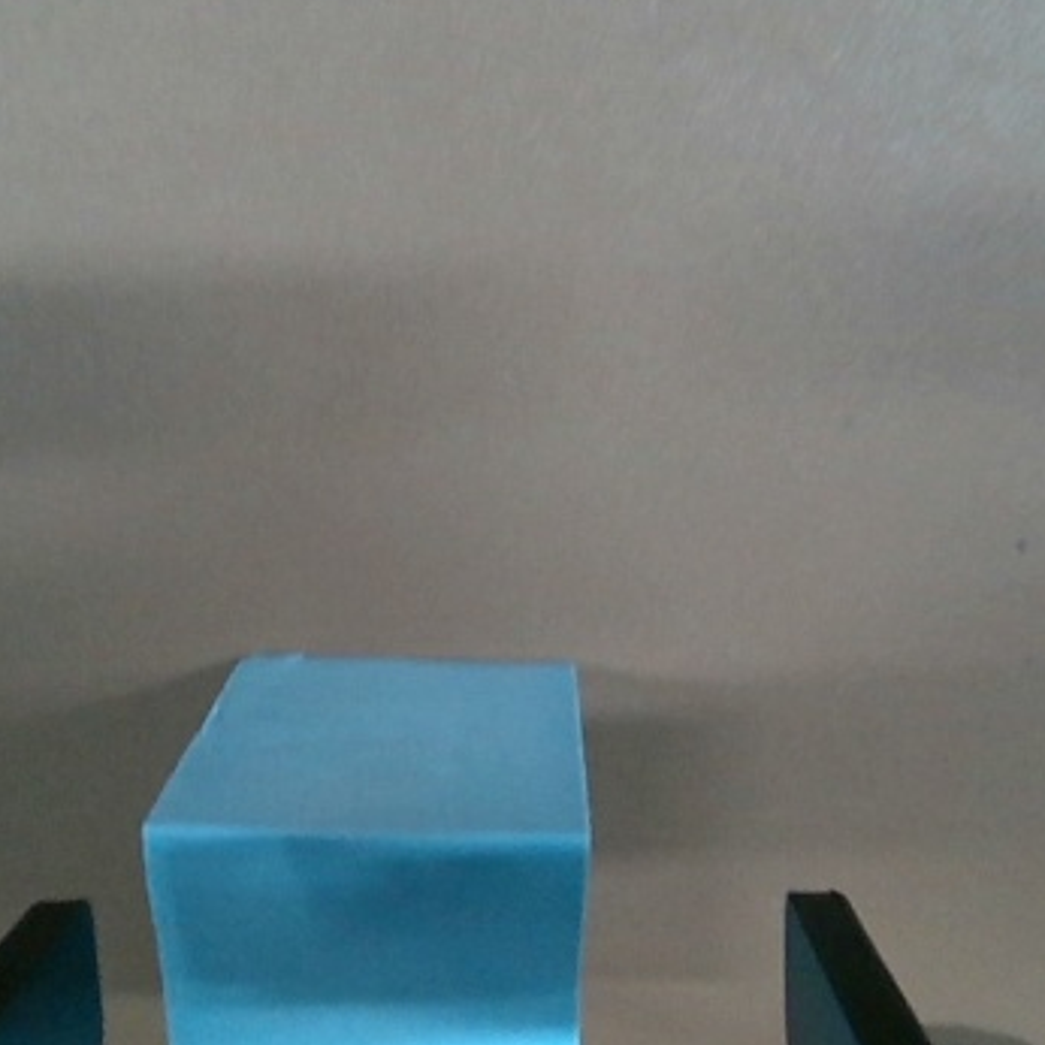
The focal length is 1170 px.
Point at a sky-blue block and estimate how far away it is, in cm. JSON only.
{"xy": [369, 844], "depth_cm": 15.0}
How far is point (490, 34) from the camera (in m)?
0.182
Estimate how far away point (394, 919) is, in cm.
15.2
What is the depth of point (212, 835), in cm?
15.0
